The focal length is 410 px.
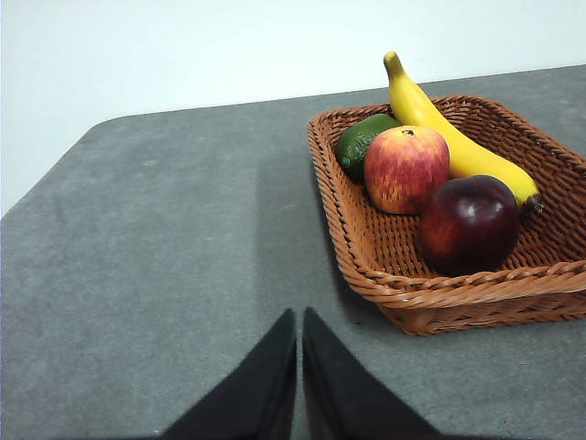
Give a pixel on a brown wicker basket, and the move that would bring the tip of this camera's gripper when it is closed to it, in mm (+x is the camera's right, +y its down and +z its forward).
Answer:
(431, 294), offset (66, 8, 89)

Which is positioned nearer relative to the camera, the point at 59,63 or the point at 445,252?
the point at 445,252

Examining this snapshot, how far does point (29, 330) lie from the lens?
0.300 meters

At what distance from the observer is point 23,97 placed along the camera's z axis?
66.4 cm

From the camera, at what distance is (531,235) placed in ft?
1.063

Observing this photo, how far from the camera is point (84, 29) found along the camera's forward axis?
0.624 metres

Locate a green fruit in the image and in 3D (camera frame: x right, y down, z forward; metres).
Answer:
[359, 143], at (0.056, -0.073, 0.391)

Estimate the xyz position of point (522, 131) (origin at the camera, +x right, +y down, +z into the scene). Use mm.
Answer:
(196, -79, 368)

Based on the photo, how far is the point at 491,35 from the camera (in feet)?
2.280

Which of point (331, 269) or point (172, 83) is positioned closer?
point (331, 269)

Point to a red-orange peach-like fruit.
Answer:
(406,167)

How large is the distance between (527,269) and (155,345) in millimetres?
230

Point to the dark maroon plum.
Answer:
(470, 225)

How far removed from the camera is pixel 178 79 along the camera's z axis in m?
0.677

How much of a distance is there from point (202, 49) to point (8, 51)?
0.289 meters

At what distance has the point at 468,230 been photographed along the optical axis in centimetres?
26.5

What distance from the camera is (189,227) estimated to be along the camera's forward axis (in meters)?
0.397

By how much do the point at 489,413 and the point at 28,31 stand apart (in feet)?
2.442

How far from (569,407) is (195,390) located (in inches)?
8.05

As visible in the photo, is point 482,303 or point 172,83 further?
point 172,83

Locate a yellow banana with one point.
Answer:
(448,137)

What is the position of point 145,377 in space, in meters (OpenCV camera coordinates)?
(-0.095, 0.096, 0.257)
